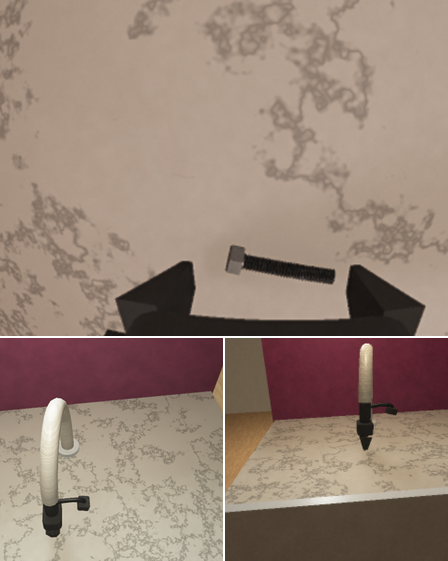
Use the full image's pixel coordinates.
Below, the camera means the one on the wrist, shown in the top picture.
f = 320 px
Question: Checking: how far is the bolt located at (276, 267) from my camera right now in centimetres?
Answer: 13.8 centimeters

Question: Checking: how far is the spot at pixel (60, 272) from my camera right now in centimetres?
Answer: 17.1 centimeters

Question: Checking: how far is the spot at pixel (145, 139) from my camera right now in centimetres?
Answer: 13.6 centimeters

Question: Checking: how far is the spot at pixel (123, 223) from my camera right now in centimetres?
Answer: 15.1 centimeters

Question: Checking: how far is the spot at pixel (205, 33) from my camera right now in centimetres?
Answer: 11.8 centimeters

